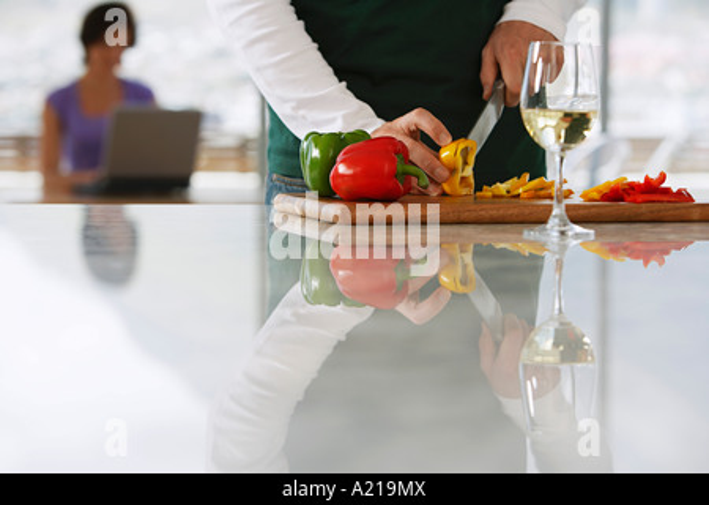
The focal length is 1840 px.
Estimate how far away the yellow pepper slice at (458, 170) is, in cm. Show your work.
Endpoints: (460, 138), (460, 196)
True size ≈ 6.9 cm
Size in the image = 196 - 138 = 58 px
Depth = focal length · true size / size in the image = 1840 · 6.9 / 58 = 218.9 cm
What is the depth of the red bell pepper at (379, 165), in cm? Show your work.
Endpoints: (329, 179), (429, 179)
True size ≈ 11.6 cm
Size in the image = 429 - 329 = 100 px
Depth = focal length · true size / size in the image = 1840 · 11.6 / 100 = 213.4 cm
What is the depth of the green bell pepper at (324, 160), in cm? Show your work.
Endpoints: (303, 138), (370, 138)
True size ≈ 8.2 cm
Size in the image = 370 - 303 = 67 px
Depth = focal length · true size / size in the image = 1840 · 8.2 / 67 = 225.2 cm
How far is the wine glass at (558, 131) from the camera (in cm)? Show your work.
Endpoints: (558, 42), (558, 240)
True size ≈ 20.3 cm
Size in the image = 240 - 42 = 198 px
Depth = focal length · true size / size in the image = 1840 · 20.3 / 198 = 188.6 cm
